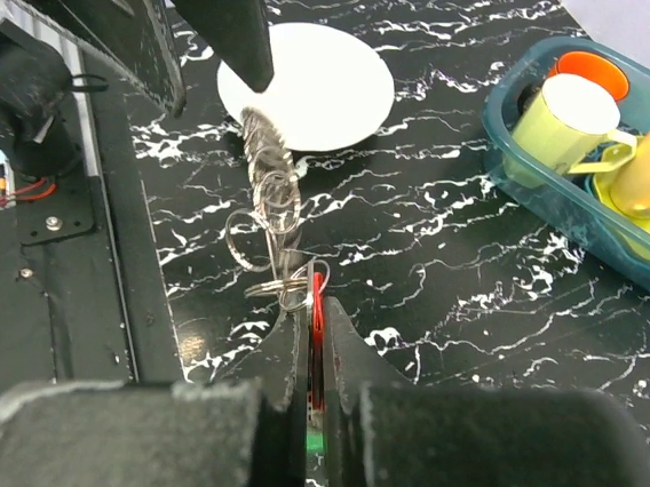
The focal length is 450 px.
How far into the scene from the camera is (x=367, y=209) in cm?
50.2

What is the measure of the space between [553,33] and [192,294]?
2.193ft

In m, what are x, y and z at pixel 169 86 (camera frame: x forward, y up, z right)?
(0.167, 0.059, -0.058)

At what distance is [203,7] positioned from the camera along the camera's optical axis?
21.3 centimetres

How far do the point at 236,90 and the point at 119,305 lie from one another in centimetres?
27.2

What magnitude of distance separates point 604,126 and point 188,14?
1.352 feet

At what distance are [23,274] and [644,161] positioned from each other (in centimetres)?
62.0

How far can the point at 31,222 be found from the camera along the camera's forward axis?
1.436ft

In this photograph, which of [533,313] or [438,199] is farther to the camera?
[438,199]

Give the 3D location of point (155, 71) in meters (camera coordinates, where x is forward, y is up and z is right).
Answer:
(0.167, 0.065, -0.064)

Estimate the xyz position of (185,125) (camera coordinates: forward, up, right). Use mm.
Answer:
(528, 140, -165)

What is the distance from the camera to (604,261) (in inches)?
19.64

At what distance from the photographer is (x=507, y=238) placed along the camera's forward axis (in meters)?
0.506

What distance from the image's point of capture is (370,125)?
51.2 centimetres

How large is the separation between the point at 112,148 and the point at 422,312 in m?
0.387

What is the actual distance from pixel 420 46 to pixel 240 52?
506 millimetres

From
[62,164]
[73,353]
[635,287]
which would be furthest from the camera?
[635,287]

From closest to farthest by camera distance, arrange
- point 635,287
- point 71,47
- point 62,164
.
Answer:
point 62,164 < point 635,287 < point 71,47

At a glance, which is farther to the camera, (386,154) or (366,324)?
(386,154)

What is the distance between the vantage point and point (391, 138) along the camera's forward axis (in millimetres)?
556

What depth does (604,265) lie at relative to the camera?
0.503 meters

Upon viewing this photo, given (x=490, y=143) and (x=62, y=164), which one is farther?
(x=490, y=143)

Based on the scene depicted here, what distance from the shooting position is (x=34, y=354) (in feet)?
1.262
